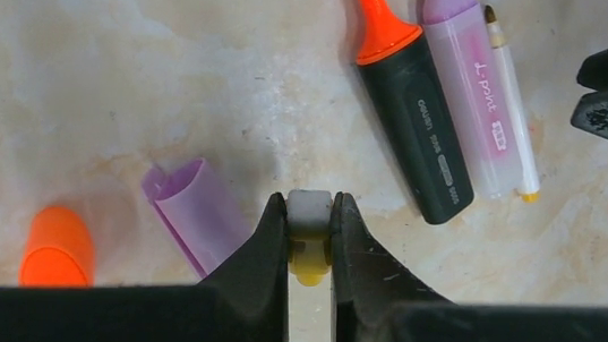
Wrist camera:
**Camera distance of the orange cap at pixel x=59, y=249? Use cm.**
12.0

**To center the gripper on the purple highlighter at pixel x=193, y=203, go left or right?**
left

**how much left or right till im lined up with the orange cap at pixel x=59, y=249
Use cm.**
6.3 to the left

